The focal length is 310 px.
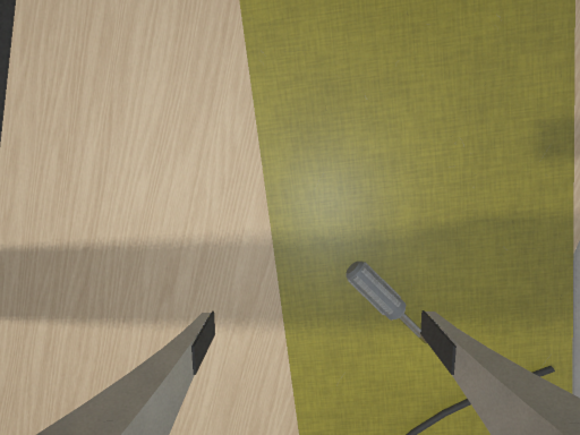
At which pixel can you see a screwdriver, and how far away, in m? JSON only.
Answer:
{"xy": [380, 295], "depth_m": 0.274}

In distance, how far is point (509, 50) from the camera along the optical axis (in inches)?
10.21

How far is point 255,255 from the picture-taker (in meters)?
0.30

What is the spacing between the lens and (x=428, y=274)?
291mm

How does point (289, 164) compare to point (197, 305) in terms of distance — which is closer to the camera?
point (289, 164)

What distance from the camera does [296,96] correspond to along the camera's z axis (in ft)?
0.89

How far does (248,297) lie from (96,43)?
0.27 meters

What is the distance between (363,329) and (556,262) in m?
0.19

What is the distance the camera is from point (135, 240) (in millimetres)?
301

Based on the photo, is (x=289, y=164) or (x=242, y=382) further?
(x=242, y=382)

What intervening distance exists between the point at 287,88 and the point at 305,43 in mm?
40

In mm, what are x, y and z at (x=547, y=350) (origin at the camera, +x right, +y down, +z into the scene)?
(247, 128, 297)

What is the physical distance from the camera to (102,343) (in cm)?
32.0

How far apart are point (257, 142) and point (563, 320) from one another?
33.2 centimetres

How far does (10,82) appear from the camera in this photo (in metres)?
0.28

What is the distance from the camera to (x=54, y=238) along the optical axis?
11.99 inches

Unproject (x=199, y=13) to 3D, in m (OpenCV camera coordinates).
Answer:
(-0.078, -0.177, 0.268)

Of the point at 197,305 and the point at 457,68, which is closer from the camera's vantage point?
the point at 457,68
